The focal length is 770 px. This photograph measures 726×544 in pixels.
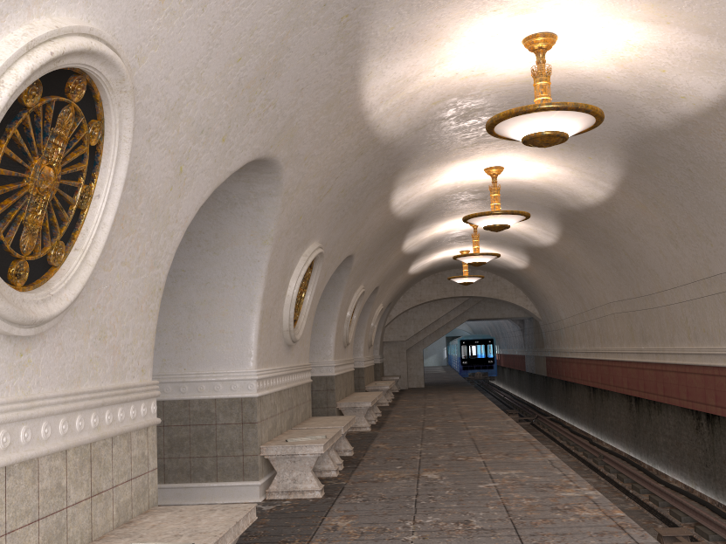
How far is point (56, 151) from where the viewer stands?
312cm

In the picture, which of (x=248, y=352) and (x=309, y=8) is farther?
(x=248, y=352)

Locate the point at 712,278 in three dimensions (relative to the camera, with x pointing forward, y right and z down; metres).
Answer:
(10.06, 4.62, 0.09)

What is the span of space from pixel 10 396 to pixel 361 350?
16.3 metres

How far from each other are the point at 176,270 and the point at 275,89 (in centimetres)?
275

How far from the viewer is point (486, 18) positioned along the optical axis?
6168 millimetres

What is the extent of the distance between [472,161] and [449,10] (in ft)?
17.1

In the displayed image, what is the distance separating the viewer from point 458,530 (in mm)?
5692

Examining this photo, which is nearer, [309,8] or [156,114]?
[156,114]

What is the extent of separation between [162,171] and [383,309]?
18.3 meters

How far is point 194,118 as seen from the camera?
432 centimetres

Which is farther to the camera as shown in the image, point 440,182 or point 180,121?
point 440,182

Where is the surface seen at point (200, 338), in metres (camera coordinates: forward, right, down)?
(7.41, -1.54, 0.63)

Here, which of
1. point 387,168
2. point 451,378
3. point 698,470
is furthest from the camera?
point 451,378

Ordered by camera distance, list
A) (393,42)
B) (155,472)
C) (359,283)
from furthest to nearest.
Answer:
(359,283), (393,42), (155,472)

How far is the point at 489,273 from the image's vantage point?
1011 inches

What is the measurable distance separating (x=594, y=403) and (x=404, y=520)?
1404cm

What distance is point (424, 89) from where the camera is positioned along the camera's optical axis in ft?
24.0

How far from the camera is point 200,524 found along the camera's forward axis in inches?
156

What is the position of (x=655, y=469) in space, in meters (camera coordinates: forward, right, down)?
(13.66, 5.27, 3.55)

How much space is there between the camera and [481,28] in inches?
250

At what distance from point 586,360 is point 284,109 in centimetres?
1547

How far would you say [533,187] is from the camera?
12.6 meters
